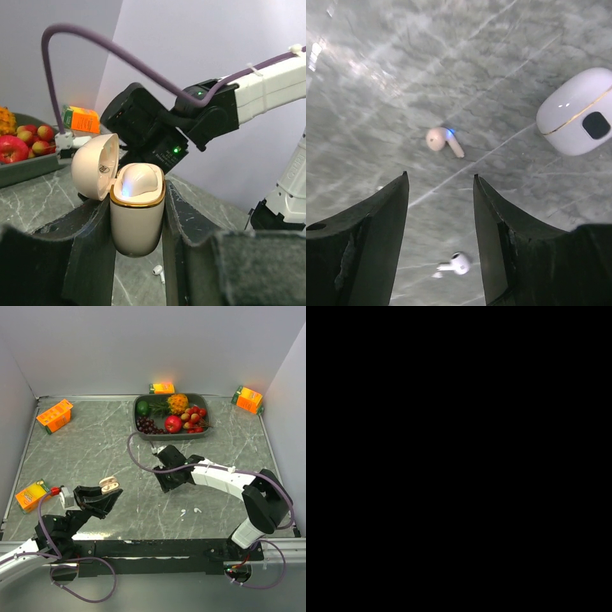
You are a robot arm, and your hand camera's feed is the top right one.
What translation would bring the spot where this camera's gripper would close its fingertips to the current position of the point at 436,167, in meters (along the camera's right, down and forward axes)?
(-0.006, -0.006, 0.048)

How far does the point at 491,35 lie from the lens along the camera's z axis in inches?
6.18

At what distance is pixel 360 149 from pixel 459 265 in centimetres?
13.3

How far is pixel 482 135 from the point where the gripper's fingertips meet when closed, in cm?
5.5

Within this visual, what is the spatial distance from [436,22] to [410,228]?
0.167m

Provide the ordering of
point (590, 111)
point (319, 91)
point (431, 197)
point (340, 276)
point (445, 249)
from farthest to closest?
point (445, 249), point (431, 197), point (319, 91), point (590, 111), point (340, 276)

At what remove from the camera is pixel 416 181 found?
0.203m

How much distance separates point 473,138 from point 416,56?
0.227 ft

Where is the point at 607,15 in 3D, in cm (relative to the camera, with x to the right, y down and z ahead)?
(8.8, -8.1, 15.0)

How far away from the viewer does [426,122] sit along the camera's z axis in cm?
18.2

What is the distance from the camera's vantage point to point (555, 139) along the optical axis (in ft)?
0.530

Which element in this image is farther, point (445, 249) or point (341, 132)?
point (445, 249)

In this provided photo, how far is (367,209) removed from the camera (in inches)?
3.64

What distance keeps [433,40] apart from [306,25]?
8.5 centimetres

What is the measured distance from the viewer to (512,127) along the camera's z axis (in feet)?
0.593

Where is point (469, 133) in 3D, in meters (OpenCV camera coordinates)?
(0.008, -0.015, 0.184)

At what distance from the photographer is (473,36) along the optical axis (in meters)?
0.158

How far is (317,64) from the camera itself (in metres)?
0.169

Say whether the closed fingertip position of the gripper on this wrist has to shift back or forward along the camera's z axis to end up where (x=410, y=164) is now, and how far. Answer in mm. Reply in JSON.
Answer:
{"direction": "forward", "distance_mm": 48}

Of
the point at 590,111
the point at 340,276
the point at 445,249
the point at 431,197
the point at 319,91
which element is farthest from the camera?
the point at 445,249

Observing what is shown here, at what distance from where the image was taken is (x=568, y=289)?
3.9 cm

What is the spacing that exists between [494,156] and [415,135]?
61 mm

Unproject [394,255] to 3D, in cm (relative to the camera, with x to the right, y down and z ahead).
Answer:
(-3.1, 4.9, 11.7)

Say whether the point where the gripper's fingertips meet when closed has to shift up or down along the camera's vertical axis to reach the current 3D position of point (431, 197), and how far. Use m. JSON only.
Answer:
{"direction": "down", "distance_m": 0.020}

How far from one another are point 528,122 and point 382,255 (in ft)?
0.424

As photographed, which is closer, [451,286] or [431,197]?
[431,197]

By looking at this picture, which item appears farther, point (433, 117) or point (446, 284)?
point (446, 284)
